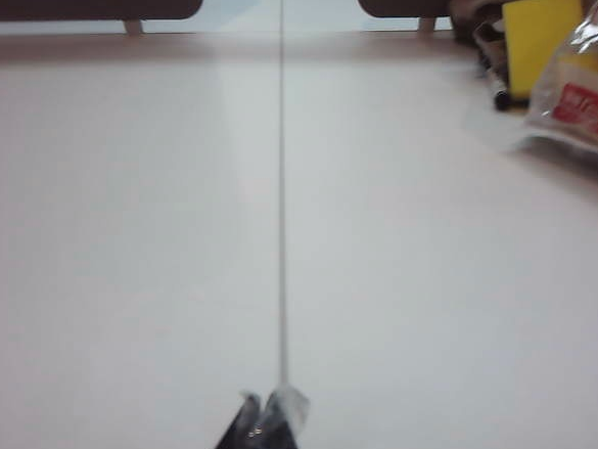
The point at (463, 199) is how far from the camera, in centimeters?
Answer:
33.8
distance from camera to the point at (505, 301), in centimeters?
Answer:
26.3
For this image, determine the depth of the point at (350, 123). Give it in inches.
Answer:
17.1
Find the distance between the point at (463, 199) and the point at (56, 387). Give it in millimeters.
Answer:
278
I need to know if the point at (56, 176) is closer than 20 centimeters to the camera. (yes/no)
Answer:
No
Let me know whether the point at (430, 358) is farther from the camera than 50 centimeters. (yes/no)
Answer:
No
